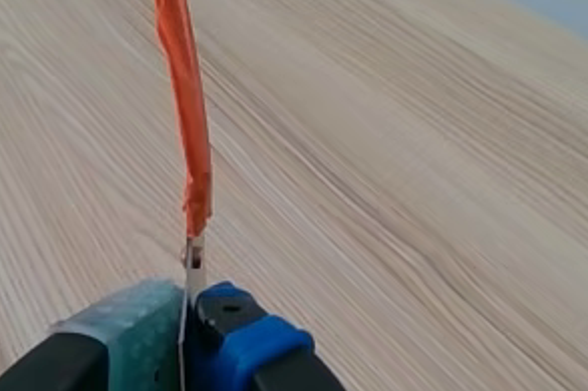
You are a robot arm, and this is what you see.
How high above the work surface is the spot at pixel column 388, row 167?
about 0.0 inches

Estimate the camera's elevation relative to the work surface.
about 9.5 inches

